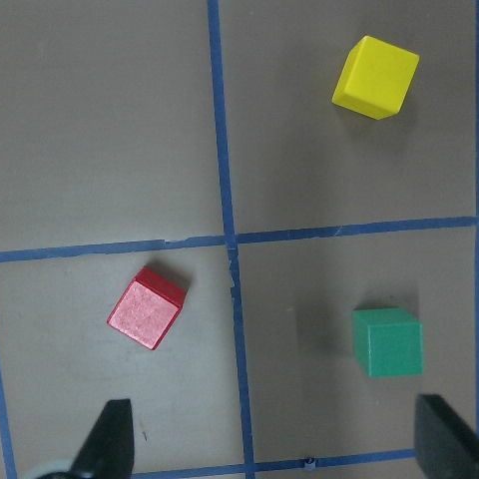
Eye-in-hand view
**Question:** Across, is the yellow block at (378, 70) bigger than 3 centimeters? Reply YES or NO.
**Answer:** YES

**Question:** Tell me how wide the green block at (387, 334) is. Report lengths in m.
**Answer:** 0.06 meters

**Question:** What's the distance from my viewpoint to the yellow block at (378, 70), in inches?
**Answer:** 15 inches

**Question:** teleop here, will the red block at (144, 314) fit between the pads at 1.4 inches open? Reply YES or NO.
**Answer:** NO

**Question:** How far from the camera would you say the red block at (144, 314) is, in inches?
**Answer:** 16 inches

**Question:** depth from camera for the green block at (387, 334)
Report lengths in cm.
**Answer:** 41 centimeters

